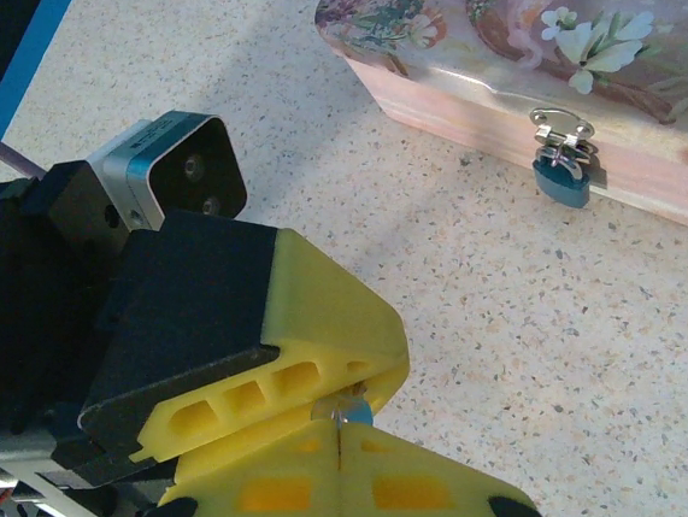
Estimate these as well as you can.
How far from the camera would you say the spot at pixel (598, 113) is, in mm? 160 mm.
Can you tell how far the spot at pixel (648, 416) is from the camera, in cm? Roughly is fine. 21 cm.
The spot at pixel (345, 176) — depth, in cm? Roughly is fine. 30 cm.
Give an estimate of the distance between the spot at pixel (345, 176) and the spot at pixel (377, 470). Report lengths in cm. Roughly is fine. 24 cm.
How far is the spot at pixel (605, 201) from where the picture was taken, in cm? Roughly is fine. 23 cm.
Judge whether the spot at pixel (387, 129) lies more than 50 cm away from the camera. No.
